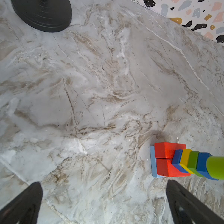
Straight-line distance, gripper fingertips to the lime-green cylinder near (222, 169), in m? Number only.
0.179
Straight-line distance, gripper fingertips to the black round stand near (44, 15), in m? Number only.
0.310
